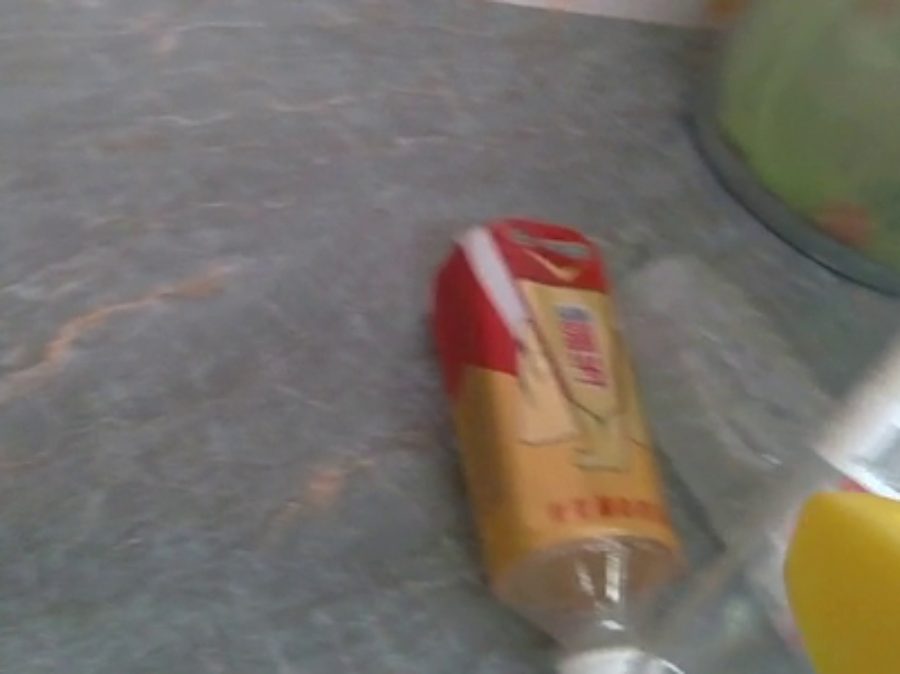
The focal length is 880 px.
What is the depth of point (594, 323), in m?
0.337
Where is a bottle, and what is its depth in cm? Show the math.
Location: (556, 451)
Edge pixels: (470, 500), (651, 452)
Size in pixels = √((651 - 470)² + (500 - 452)²) = 187 px
Physical size ≈ 6.6 cm
Distance from the camera = focal length · physical size / size in pixels = 880 · 6.6 / 187 = 31.1 cm
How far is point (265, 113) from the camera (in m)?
0.465
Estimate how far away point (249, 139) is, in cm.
44.6
